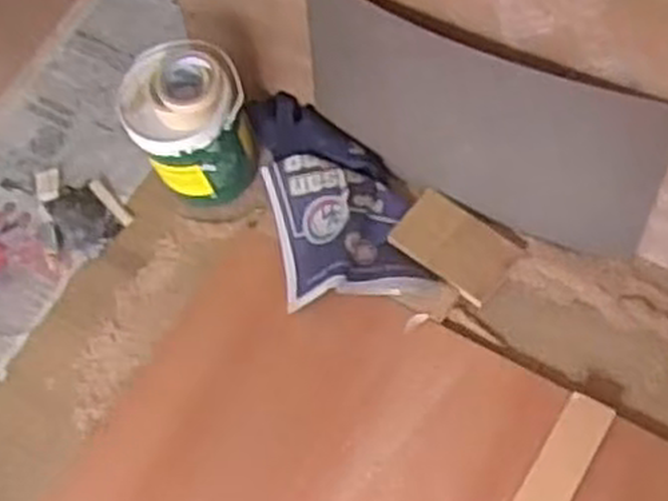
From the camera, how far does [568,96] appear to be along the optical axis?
1.321 meters

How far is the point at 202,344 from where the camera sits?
149.2 cm

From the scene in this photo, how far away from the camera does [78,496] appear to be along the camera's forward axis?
1408mm

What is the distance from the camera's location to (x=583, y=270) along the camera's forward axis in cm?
144.3

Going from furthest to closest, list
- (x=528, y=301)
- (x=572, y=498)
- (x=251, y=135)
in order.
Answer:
(x=251, y=135) > (x=528, y=301) > (x=572, y=498)

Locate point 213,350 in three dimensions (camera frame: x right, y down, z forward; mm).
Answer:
(-187, 158, 1479)

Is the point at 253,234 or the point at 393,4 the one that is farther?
the point at 253,234

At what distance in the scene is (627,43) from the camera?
3.800ft

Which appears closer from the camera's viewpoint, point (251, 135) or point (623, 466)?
point (623, 466)

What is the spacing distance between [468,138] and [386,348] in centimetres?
34.3

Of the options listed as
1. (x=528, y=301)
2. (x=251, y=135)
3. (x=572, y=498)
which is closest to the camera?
(x=572, y=498)

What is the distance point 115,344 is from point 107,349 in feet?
0.048

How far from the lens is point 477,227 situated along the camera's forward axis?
1.487 metres

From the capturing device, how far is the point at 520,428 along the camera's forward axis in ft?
4.412

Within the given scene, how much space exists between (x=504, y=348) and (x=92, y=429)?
2.098ft

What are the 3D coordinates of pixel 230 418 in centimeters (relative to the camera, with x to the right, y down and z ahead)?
(-15.4, 25.5, 141.7)

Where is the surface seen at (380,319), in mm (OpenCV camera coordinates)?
(72, 108, 1433)

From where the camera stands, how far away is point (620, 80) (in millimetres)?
1207

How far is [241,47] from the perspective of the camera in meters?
1.580

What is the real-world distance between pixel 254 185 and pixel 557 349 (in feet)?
1.840

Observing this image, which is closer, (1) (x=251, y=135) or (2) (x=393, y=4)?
(2) (x=393, y=4)

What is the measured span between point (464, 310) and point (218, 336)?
38.8cm

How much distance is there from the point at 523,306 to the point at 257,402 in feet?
1.426
